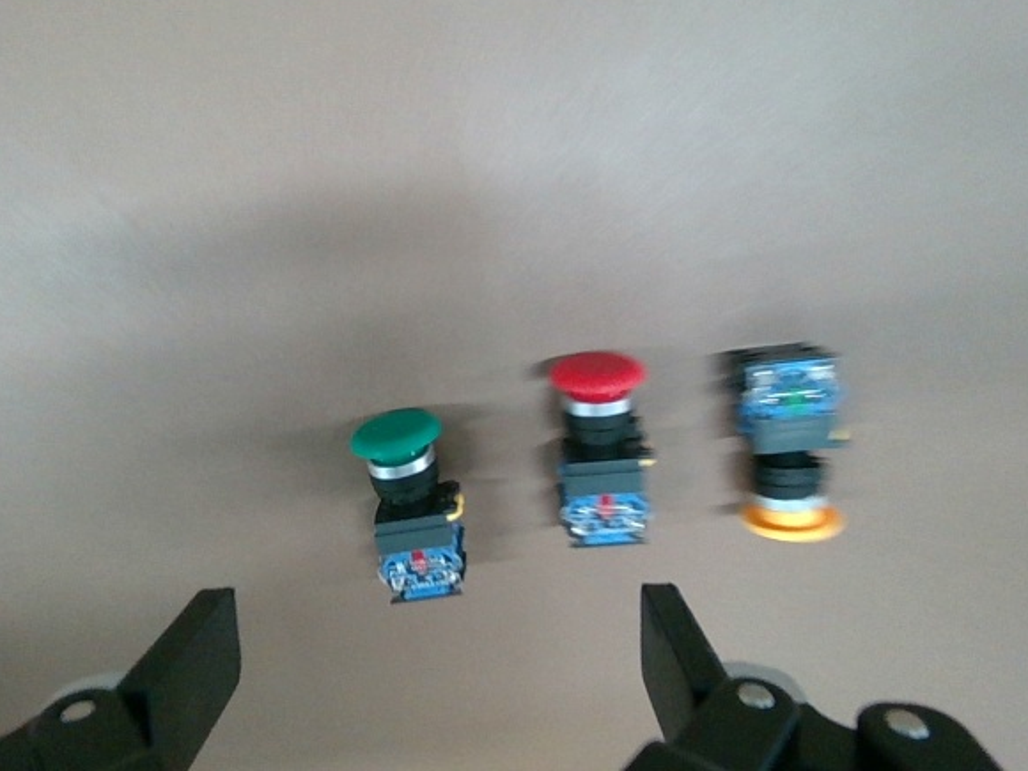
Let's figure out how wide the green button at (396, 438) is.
3.6 centimetres.

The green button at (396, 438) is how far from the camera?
27.8 centimetres.

